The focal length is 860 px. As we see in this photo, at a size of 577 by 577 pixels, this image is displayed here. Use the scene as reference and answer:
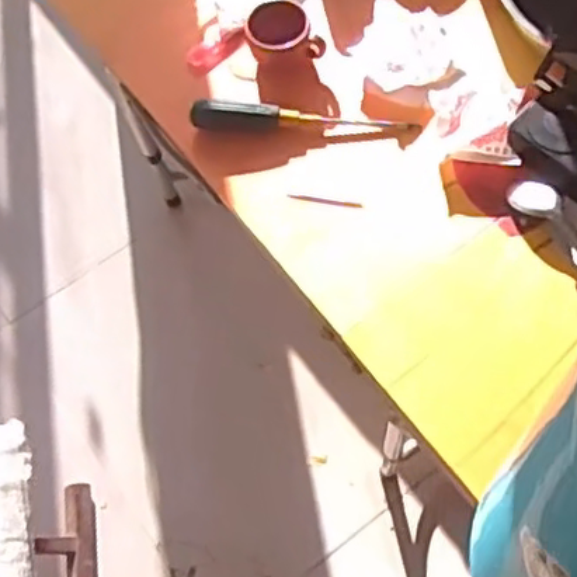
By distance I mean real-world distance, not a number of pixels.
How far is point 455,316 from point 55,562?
72.6 centimetres

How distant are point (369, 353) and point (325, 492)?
1.746 ft

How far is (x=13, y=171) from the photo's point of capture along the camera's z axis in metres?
1.474

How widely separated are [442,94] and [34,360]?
2.648 ft

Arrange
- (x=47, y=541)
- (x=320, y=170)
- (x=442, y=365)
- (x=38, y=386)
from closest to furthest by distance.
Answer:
(x=442, y=365) → (x=320, y=170) → (x=47, y=541) → (x=38, y=386)

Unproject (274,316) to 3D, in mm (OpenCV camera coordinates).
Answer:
(-21, 44, 1346)

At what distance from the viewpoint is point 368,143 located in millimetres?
843

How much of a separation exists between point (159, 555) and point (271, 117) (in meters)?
0.682

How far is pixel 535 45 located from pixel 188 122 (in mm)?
343

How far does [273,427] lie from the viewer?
1.289m

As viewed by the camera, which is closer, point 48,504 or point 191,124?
point 191,124

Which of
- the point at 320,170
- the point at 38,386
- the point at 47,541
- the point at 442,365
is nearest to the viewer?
the point at 442,365

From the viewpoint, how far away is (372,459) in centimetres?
124.5

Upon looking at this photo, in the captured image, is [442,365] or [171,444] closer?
[442,365]

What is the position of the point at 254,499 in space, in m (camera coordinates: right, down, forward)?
(-0.048, 0.304, 1.253)

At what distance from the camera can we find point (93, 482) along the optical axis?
126.3 centimetres

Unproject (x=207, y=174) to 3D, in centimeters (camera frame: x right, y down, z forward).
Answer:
(-8.0, -11.2, 85.1)

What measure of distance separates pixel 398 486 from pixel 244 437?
0.780ft

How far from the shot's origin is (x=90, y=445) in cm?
128.5

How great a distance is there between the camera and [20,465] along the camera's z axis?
992 millimetres

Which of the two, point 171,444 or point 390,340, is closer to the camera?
point 390,340

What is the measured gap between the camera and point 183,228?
4.645 ft

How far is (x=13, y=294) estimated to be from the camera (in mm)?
1383
